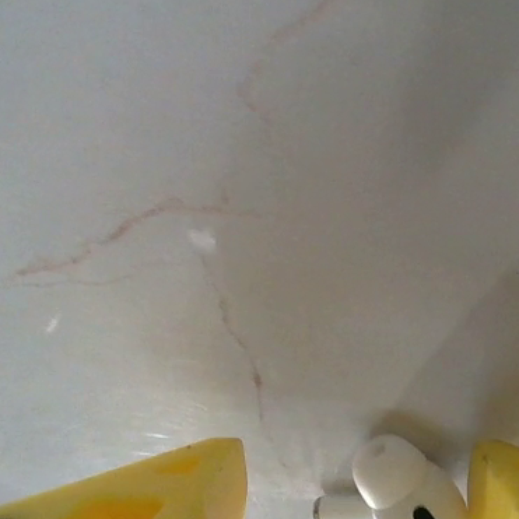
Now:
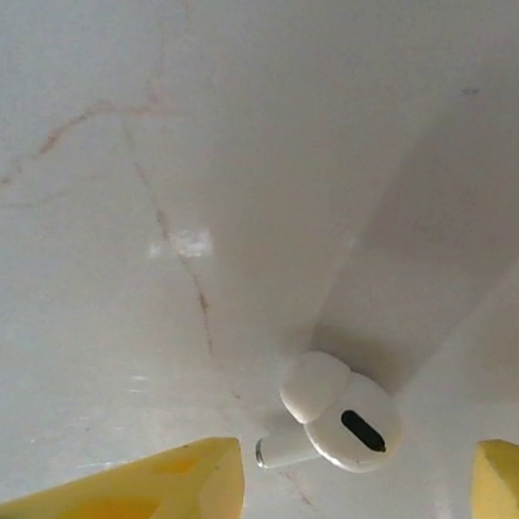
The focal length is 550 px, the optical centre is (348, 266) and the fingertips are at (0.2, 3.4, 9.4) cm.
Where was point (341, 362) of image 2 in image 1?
[416, 449]
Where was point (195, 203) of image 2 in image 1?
[257, 294]
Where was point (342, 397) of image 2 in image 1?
[416, 492]
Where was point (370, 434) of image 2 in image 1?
out of view
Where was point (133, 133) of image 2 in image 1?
[201, 228]
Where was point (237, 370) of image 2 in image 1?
[288, 441]
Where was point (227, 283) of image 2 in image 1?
[283, 365]
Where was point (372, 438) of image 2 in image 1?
out of view
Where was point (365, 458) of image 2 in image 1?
out of view
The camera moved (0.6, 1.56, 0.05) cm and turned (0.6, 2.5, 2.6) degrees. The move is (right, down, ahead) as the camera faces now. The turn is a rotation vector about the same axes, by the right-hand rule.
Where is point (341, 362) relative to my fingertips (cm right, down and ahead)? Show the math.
Same point in image 1: (416, 449)
Lens distortion: small
Without the rotation = (416, 449) rotated by (-0.6, -2.5, -2.6) degrees = (400, 452)
Shift in y = 452 - 362 = 90 px
Pixels from centre = 452 - 266 = 186 px
Depth = (focal length × move down - pixels from centre × move ahead) / shift = (550 × 1.56 - 186 × 0.05) / 90 = (858 - 9.3) / 90 = 848.7 / 90 = 9.4 cm
Right of the camera = (x - centre x) × depth / focal length = (341 - 348) × 9.4 / 550 = -0.1 cm
Down from the camera = (y - centre y) × depth / focal length = (362 - 266) × 9.4 / 550 = 1.6 cm
Offset = (right, down, depth) - fingertips = (-0.1, 1.6, 9.4) - (0.2, 3.4, 9.4) = (-0.3, -1.8, 0.0) cm
Is that point where the fingertips would close? maybe
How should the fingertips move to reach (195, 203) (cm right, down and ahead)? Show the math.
Same point in image 1: (257, 294)
Lens distortion: small
Without the rotation = (257, 294) rotated by (-0.6, -2.5, -2.6) degrees = (234, 305)
Shift in y = 305 - 203 = 102 px
Pixels from centre = 305 - 266 = 39 px
Depth = (focal length × move down - pixels from centre × move ahead) / shift = (550 × 1.56 - 39 × 0.05) / 102 = (858 - 1.95) / 102 = 856.05 / 102 = 8.4 cm
Right of the camera = (x - centre x) × depth / focal length = (195 - 348) × 8.4 / 550 = -2.3 cm
Down from the camera = (y - centre y) × depth / focal length = (203 - 266) × 8.4 / 550 = -1.0 cm
Offset = (right, down, depth) - fingertips = (-2.3, -1.0, 8.4) - (0.2, 3.4, 9.4) = (-2.5, -4.4, -1.0) cm
Is that point where the fingertips would close? no
